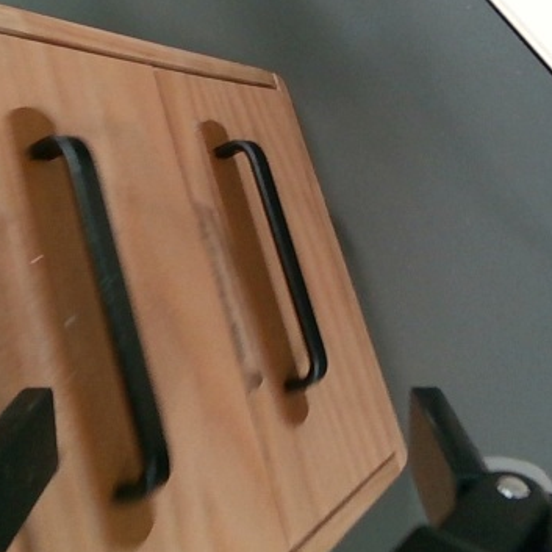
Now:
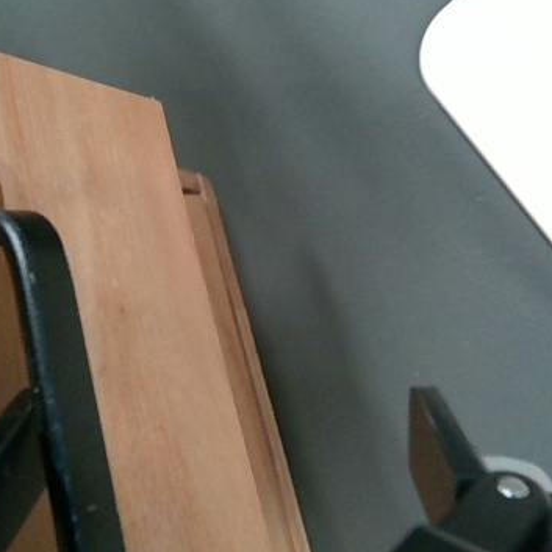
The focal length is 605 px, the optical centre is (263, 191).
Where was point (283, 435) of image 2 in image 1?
[355, 287]
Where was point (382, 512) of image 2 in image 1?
[440, 339]
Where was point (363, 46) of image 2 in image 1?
out of view
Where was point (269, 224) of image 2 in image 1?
[337, 114]
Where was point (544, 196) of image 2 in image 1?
out of view
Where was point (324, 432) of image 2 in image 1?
[390, 281]
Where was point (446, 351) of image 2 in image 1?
[491, 204]
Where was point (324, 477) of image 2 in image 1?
[391, 317]
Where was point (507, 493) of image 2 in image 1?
on the gripper
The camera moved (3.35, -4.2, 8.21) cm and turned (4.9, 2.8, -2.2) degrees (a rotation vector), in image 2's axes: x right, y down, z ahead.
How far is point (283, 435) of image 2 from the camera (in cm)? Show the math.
Same point in image 1: (355, 287)
Lens distortion: small
Without the rotation = (355, 287) rotated by (-4.9, -2.8, 2.2) degrees = (322, 343)
Parallax in y = 343 − 435 = -92 px
Pixels from centre = 343 − 191 = 152 px
Depth = (focal length × move down − pixels from centre × move ahead) ÷ parallax = (605 × (-4.2) − 152 × 8.21) ÷ (-92) = (-2541 − 1247.92) ÷ (-92) = -3788.92 ÷ (-92) = 41.2 cm
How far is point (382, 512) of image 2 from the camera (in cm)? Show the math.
Same point in image 1: (440, 339)
Lens distortion: small
Without the rotation = (440, 339) rotated by (-4.9, -2.8, 2.2) degrees = (406, 399)
Parallax in y = 399 − 512 = -113 px
Pixels from centre = 399 − 191 = 208 px
Depth = (focal length × move down − pixels from centre × move ahead) ÷ parallax = (605 × (-4.2) − 208 × 8.21) ÷ (-113) = (-2541 − 1707.68) ÷ (-113) = -4248.68 ÷ (-113) = 37.6 cm
